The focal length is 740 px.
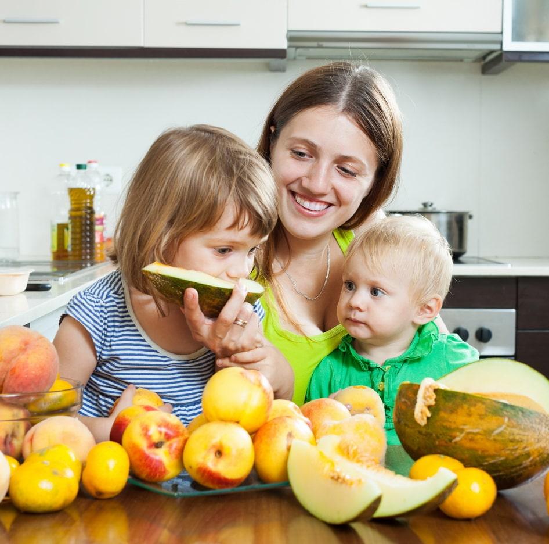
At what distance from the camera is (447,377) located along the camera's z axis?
0.80 metres

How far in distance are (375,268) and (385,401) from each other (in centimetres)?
25

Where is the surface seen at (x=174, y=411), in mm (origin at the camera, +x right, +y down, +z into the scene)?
(-166, 232, 1229)

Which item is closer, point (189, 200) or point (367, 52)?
point (189, 200)

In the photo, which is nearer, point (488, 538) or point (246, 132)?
point (488, 538)

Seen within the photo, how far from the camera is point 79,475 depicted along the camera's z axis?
2.12 ft

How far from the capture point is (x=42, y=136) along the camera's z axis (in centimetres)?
324

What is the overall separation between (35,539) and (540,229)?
307 cm

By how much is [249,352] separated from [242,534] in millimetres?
573

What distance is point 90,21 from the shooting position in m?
2.78

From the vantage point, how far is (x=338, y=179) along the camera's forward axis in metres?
1.56

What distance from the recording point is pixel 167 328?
1242 mm

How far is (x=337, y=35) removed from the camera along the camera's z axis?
2.79m

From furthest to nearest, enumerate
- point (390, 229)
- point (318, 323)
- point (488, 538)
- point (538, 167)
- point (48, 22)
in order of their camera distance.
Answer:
point (538, 167)
point (48, 22)
point (318, 323)
point (390, 229)
point (488, 538)

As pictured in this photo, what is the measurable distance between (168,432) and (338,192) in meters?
0.97

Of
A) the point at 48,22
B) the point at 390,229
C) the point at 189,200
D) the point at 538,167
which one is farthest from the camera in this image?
the point at 538,167

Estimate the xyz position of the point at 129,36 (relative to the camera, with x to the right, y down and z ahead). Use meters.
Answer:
(-0.55, -0.89, 2.79)

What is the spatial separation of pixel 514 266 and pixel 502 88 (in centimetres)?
98

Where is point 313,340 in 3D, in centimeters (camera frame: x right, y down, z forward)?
(8, 14, 152)

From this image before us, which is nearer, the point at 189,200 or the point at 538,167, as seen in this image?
the point at 189,200

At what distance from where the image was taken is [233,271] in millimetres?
1117

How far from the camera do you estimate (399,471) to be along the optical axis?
74cm

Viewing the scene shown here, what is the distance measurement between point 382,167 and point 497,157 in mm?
1815
